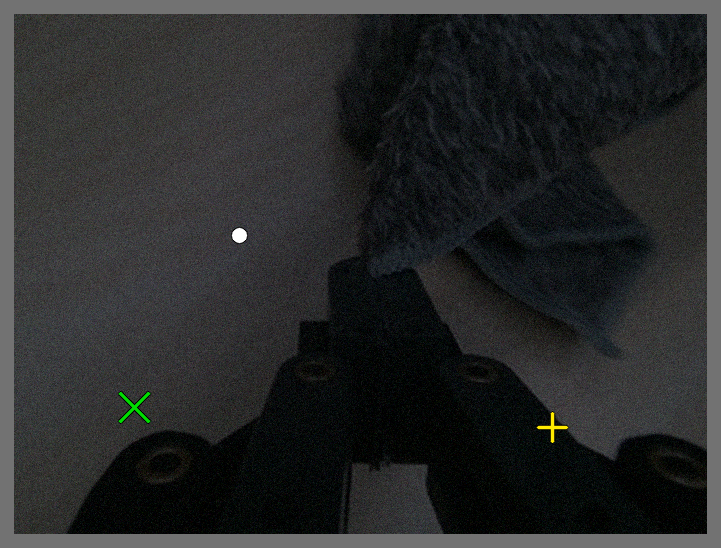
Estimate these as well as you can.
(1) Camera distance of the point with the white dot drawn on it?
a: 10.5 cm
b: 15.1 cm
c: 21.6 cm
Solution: b: 15.1 cm
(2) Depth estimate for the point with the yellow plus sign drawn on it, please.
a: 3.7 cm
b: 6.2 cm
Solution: b: 6.2 cm
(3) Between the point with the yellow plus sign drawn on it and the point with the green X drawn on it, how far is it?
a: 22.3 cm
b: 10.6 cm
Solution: b: 10.6 cm
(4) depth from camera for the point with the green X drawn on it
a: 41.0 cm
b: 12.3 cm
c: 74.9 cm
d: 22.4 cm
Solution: b: 12.3 cm
